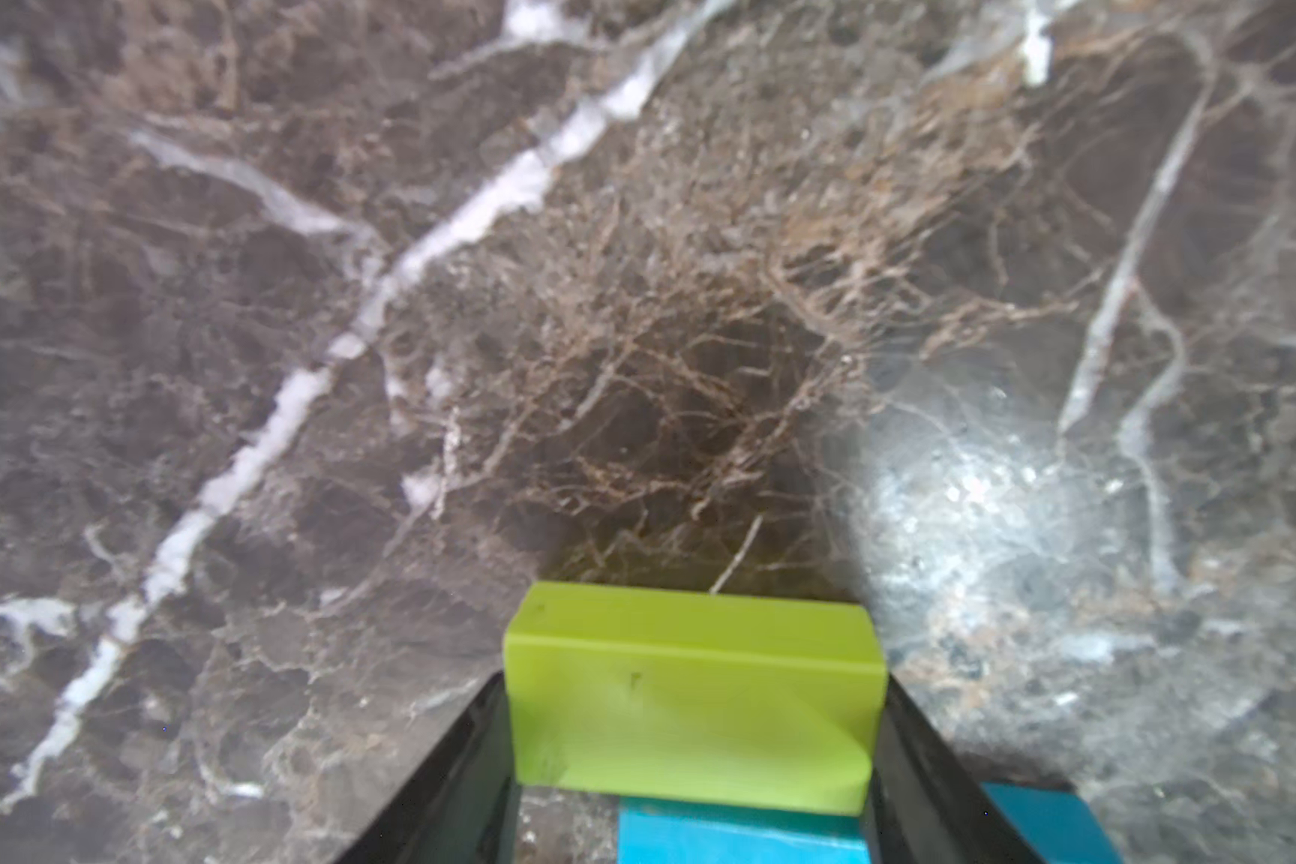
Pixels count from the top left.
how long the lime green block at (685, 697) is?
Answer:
6.0 cm
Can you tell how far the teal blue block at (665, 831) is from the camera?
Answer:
8.9 cm
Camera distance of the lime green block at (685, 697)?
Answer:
8.0 cm
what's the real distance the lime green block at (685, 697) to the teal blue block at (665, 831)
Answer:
2.8 cm
